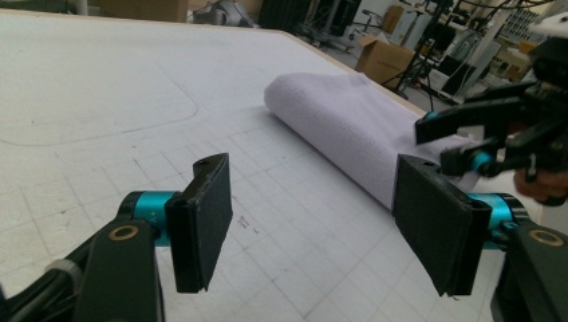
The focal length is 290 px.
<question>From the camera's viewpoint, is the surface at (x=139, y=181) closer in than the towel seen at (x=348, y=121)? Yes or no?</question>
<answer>yes</answer>
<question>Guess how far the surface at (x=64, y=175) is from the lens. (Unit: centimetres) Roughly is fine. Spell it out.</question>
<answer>seventeen centimetres</answer>
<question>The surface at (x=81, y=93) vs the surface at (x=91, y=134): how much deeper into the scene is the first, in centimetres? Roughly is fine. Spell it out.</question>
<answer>three centimetres</answer>
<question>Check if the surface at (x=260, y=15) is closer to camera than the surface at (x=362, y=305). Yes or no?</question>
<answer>no</answer>
